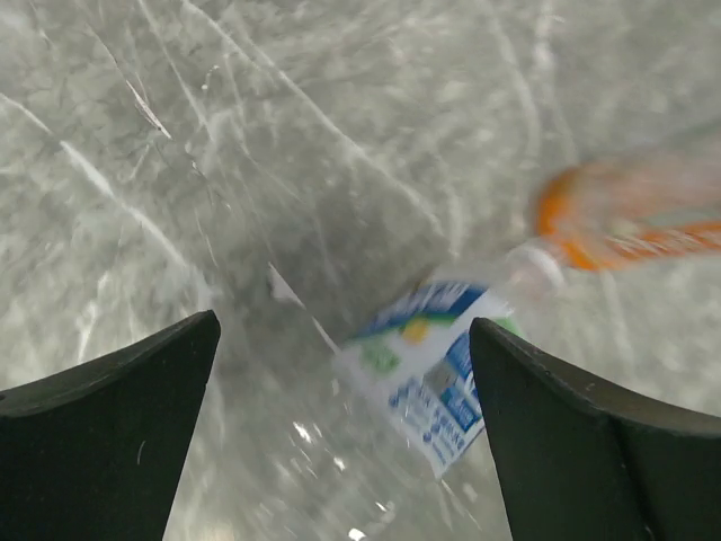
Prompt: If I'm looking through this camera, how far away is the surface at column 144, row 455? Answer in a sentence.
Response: The estimated depth of the surface at column 144, row 455 from the camera is 0.101 m.

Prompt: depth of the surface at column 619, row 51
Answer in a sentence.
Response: From the lens, the surface at column 619, row 51 is about 0.315 m away.

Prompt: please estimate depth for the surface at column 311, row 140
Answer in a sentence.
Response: The distance between the camera and the surface at column 311, row 140 comes out to 0.244 m.

